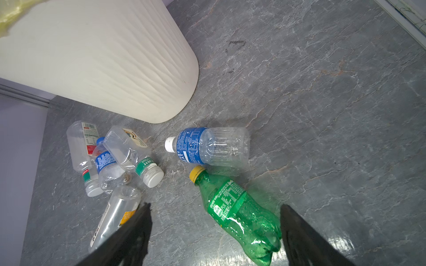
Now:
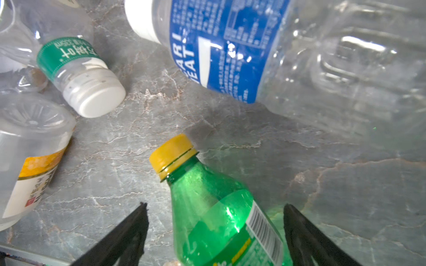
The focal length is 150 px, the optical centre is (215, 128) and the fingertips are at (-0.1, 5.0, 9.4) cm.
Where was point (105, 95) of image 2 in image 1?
[156, 177]
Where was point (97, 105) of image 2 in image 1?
[153, 181]
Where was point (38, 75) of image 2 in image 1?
[128, 176]
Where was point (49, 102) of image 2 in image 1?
[131, 187]
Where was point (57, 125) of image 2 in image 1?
[135, 196]
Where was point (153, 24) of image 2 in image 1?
[172, 147]
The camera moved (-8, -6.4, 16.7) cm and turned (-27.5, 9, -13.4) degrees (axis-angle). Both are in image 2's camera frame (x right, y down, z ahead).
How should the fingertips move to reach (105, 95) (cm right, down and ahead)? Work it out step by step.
Same point in image 1: (156, 177)
Lens distortion: small, but non-square pixels can throw off triangulation
Depth ≈ 12.2 cm
Right of the camera ≈ -9.0 cm
Down from the camera ≈ -2.5 cm
Offset = (right, down, depth) − fingertips = (-9.0, -2.5, 12.2) − (-0.1, 5.0, 9.4) = (-8.9, -7.5, 2.8) cm
Would the fingertips close on that exact spot? no
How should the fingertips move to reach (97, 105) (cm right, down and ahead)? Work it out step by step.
Same point in image 1: (153, 181)
Lens distortion: small
Corrected for the turn = (153, 181) rotated by (27.5, -9, 13.4) degrees = (123, 89)
Shift in x = 123 − 97 = 26 px
Pixels from centre = 123 − 215 = -92 px
Depth = (focal length × move right − pixels from centre × move ahead) / shift = (150 × (-8) − (-92) × 16.7) / 26 = (-1200 − (-1536.4)) / 26 = 336.4 / 26 = 12.9 cm
Right of the camera = (x − centre x) × depth / focal length = (97 − 215) × 12.9 / 150 = -10.1 cm
Down from the camera = (y − centre y) × depth / focal length = (105 − 128) × 12.9 / 150 = -2.0 cm
Offset = (right, down, depth) − fingertips = (-10.1, -2.0, 12.9) − (-0.1, 5.0, 9.4) = (-10.0, -7.0, 3.5) cm
Would the fingertips close on that exact spot? no
